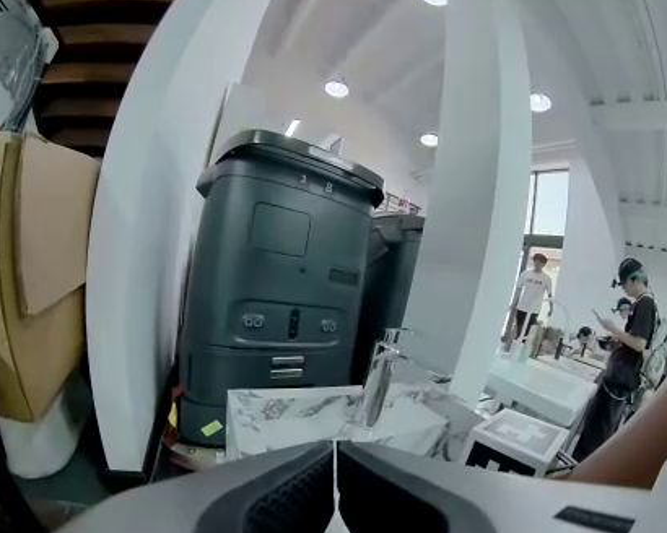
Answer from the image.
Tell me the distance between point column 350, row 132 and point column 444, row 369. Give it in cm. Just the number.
486.6

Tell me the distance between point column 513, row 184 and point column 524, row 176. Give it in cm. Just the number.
8.9

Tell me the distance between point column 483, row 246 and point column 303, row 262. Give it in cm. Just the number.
47.6

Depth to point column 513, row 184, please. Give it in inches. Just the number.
23.9

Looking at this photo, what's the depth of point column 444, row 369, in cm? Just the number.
58.5

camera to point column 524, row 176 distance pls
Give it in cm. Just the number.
63.8

